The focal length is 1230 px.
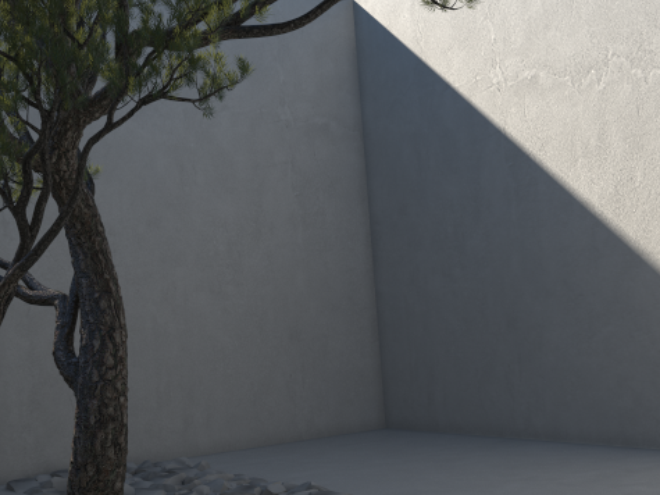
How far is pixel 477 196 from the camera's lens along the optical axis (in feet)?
22.9

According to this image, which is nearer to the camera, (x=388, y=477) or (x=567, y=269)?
(x=388, y=477)

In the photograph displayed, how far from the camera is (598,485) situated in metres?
5.05

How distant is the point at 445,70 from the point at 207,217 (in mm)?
1632

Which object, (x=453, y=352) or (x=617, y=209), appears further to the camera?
(x=453, y=352)

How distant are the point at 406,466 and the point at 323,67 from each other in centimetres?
283

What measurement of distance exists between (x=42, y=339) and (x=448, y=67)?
2.77 m

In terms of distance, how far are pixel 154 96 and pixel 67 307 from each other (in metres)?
1.00

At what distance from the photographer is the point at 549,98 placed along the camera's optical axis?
6485mm

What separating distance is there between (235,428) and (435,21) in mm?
2661

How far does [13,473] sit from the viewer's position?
6.44 meters

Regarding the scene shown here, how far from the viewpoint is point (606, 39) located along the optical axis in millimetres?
6140

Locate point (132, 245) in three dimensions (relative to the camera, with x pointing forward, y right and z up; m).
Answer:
(6.92, -1.12, 0.01)

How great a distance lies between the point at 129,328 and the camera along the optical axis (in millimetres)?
6871

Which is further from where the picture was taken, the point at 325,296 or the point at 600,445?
the point at 325,296

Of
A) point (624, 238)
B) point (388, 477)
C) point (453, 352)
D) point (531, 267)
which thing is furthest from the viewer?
point (453, 352)

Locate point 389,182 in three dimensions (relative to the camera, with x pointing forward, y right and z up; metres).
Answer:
(7.66, 0.37, 0.40)

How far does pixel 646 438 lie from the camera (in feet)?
19.8

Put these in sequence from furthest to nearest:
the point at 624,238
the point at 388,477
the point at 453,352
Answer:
the point at 453,352 > the point at 624,238 > the point at 388,477

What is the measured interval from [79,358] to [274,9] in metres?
4.36

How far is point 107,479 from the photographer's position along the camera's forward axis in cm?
352

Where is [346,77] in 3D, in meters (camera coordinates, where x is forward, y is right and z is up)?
(7.83, 0.11, 1.08)

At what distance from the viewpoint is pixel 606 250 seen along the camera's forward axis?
6.20 meters
